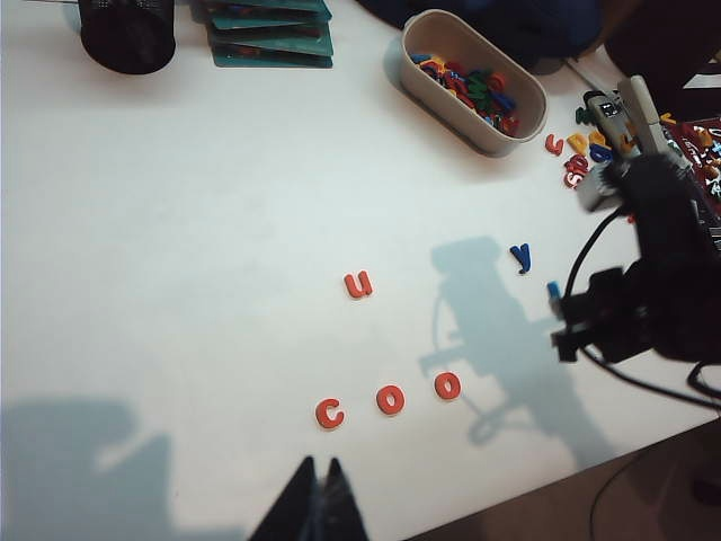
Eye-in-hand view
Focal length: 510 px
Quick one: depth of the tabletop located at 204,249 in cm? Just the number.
45.3
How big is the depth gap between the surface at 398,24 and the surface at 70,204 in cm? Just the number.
20.8
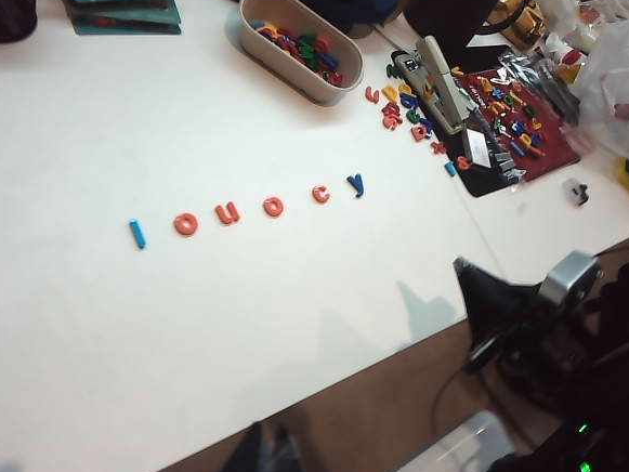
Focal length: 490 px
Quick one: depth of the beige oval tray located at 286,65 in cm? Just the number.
67.0
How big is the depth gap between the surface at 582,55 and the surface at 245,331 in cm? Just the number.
56.3
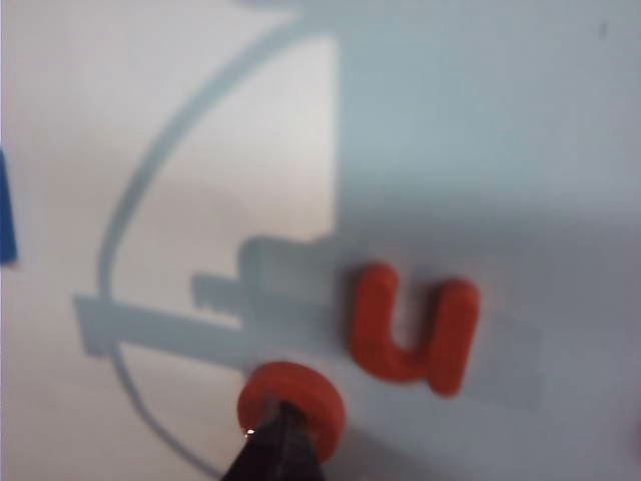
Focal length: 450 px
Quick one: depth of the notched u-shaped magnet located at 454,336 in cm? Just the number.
8.1
